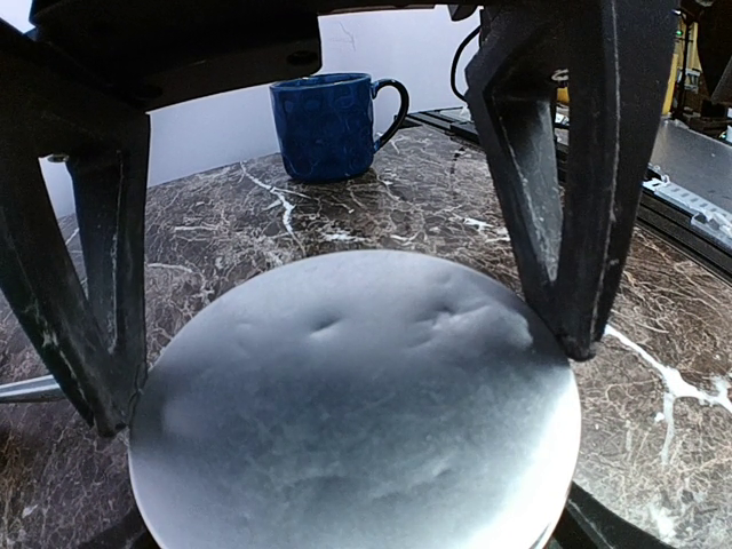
<question>Given point (235, 177) and point (460, 300), return the one farther from the camera. Answer in a sentence.</question>
<answer>Of point (235, 177) and point (460, 300), the one with the larger depth is point (235, 177).</answer>
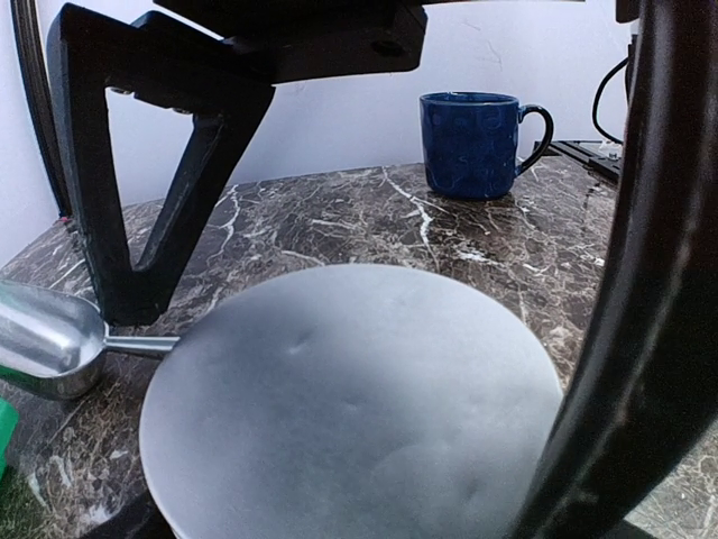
<question>Given point (269, 381) and point (441, 49), return the one farther from the camera. Answer in a sentence.</question>
<answer>Of point (269, 381) and point (441, 49), the one with the larger depth is point (441, 49).</answer>
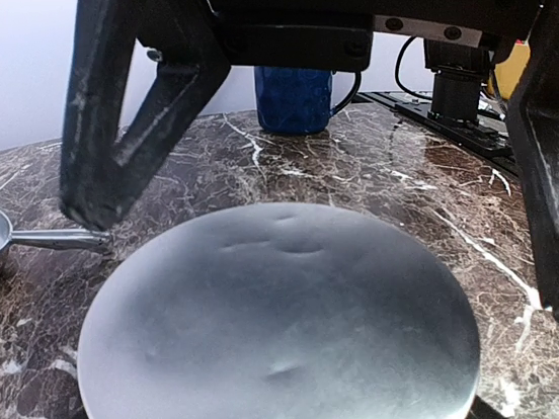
<question>Given point (456, 332) and point (139, 237), return the one farther from the camera. Answer in a sentence.</question>
<answer>Of point (456, 332) and point (139, 237), the one with the larger depth is point (139, 237).</answer>
